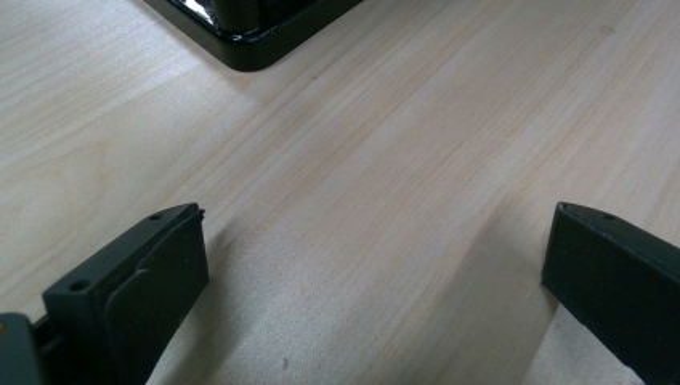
Estimate the distance between the camera and the point at (111, 114). Roughly is fine.
=> 5 in
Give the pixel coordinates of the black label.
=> This image doesn't seem to have a black label in it.
I need to know if the pale wooden table located at (385, 135) is closer than 9.8 in to the camera. (yes/no)
=> yes
